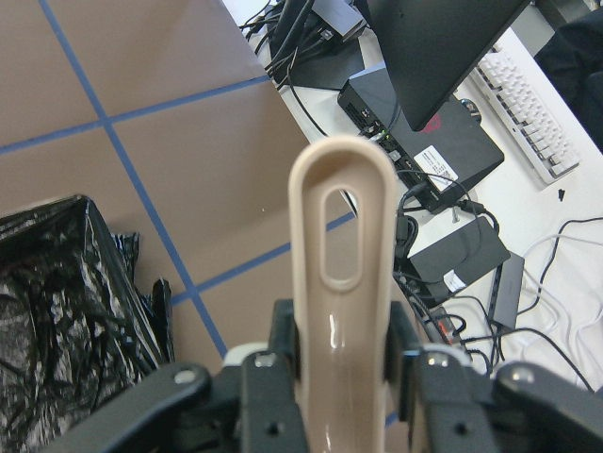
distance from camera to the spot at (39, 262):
393 mm
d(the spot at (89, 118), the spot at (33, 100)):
65 mm
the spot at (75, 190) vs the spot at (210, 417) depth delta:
399 mm
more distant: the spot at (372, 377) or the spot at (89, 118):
the spot at (89, 118)
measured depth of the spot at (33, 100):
527 mm
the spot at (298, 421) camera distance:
85 mm
